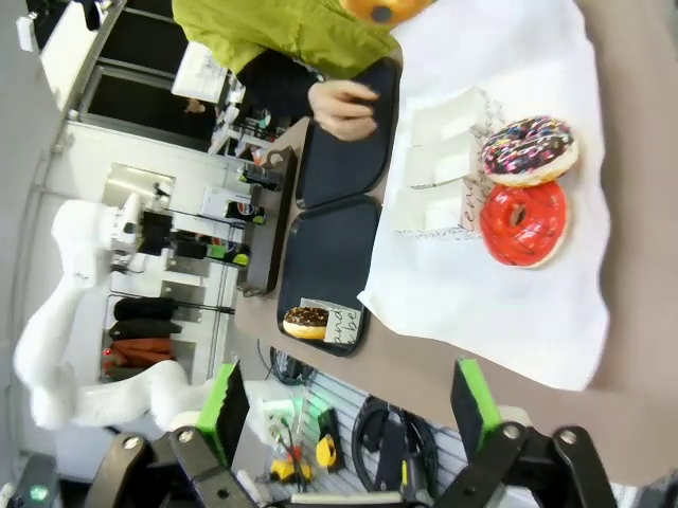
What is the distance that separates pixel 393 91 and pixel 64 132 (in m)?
3.832

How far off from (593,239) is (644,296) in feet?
0.216

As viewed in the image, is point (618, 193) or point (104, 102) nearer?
point (618, 193)

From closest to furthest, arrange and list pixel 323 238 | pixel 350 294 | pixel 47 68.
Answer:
pixel 350 294 < pixel 323 238 < pixel 47 68

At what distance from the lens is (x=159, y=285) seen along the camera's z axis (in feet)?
11.446

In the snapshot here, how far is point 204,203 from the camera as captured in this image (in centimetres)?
365.5

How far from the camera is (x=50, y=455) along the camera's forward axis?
2.845 m

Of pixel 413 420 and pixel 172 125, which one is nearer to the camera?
pixel 413 420

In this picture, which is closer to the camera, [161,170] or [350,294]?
[350,294]

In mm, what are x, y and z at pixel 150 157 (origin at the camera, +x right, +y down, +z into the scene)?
(-1879, -1041, 3412)

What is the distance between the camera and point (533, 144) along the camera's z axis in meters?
0.285

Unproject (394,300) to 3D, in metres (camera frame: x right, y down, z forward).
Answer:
(0.068, 0.048, 0.469)

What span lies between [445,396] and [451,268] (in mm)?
147

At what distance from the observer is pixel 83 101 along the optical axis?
3043 millimetres

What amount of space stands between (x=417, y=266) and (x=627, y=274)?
0.256 meters

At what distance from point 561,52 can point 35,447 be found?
4.832 m

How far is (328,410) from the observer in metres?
0.872

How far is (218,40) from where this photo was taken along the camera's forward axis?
0.667m

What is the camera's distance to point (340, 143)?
0.743 metres

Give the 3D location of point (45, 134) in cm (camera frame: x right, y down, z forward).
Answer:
(-267.9, -115.2, 261.6)

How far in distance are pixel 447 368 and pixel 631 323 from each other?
218mm

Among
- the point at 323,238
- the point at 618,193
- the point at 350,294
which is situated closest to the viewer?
the point at 618,193

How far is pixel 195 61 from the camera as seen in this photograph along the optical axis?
7.606ft
